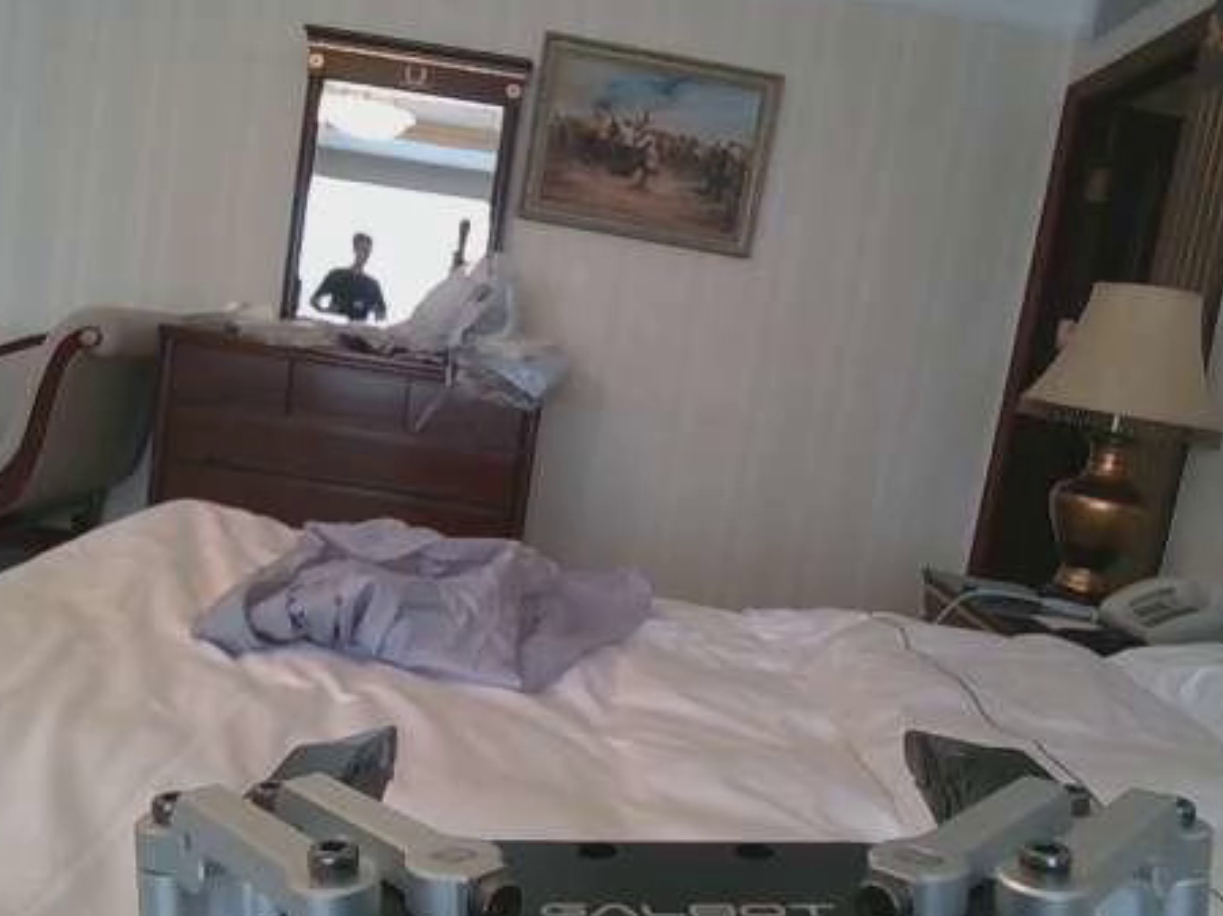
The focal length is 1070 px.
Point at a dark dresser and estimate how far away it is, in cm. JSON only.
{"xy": [294, 436], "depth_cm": 321.9}
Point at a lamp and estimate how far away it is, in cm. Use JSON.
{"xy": [1129, 368], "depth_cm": 227.4}
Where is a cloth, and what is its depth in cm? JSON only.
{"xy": [487, 612], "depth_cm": 127.5}
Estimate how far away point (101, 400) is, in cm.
318.2
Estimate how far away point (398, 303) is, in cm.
358.7
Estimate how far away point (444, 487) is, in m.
3.24
